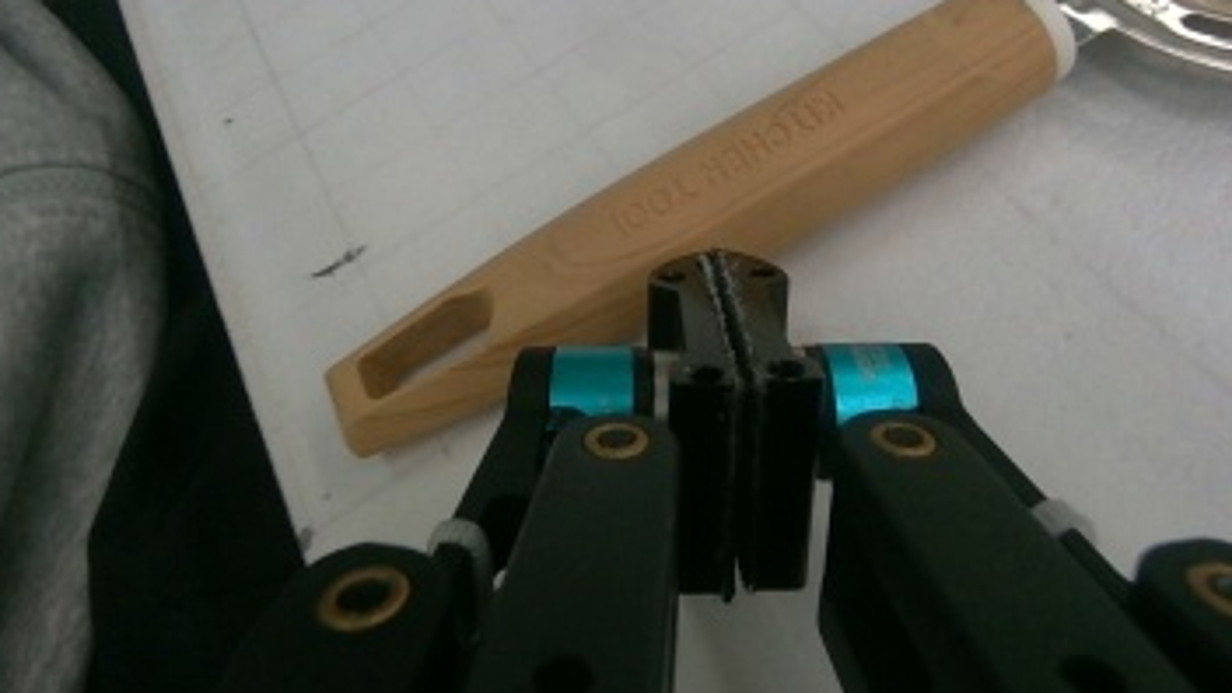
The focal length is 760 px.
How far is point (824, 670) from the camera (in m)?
0.095
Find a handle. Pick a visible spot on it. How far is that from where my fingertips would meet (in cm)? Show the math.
Where the fingertips would meet: at (693, 334), depth: about 11.2 cm
Handle: at (848, 131), depth: about 11.6 cm
Forward = object depth - fingertip depth = 11.6 - 11.2 = 0.4 cm
Right of the fingertips: about 2.4 cm
Down from the fingertips: about -3.1 cm
Straight-line distance = sqrt(forward^2 + right^2 + down^2) = sqrt(0.4^2 + 2.4^2 + (-3.1)^2) = 3.9 cm
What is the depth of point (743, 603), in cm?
9.3
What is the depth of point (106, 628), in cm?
19.5
